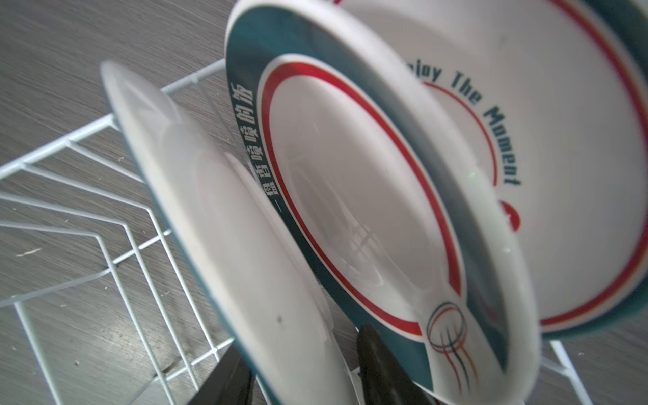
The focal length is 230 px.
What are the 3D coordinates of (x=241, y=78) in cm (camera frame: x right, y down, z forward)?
(-3.6, -6.0, 11.7)

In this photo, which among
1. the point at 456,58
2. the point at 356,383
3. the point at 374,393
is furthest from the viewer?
the point at 356,383

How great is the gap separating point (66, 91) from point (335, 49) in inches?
13.22

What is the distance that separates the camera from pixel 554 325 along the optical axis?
3.79 inches

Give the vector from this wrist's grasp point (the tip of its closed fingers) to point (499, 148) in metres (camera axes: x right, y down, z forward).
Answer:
(0.082, -0.074, 0.004)

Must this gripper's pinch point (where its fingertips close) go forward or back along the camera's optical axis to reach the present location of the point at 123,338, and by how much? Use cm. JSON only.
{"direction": "forward", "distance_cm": 13.3}

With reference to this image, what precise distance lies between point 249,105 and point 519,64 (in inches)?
4.74

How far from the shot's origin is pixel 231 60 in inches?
4.37

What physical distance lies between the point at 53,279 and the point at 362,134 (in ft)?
1.085

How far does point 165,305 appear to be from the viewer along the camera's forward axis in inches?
9.13

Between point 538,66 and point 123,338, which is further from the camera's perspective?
point 123,338

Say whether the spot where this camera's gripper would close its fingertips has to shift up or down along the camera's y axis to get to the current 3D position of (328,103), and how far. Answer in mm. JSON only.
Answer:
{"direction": "up", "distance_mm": 86}

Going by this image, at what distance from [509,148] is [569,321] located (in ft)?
0.227

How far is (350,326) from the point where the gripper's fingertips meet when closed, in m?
0.161

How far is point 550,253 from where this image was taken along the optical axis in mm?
95

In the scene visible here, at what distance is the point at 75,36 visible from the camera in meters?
0.250

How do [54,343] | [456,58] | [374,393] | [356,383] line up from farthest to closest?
[54,343] → [356,383] → [456,58] → [374,393]

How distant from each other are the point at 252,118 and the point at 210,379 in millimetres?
118

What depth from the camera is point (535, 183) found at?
94 millimetres

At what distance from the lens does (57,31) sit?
249 millimetres

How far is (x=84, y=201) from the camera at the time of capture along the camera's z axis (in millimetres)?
236

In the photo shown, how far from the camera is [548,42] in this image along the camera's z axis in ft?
0.240

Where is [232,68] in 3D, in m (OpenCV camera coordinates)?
(-0.041, -0.065, 0.115)

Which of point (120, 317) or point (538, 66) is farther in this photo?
point (120, 317)

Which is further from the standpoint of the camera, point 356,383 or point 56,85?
point 56,85

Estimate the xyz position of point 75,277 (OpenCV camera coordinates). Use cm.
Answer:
(-24.1, 6.9, 23.0)

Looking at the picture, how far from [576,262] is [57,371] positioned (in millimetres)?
402
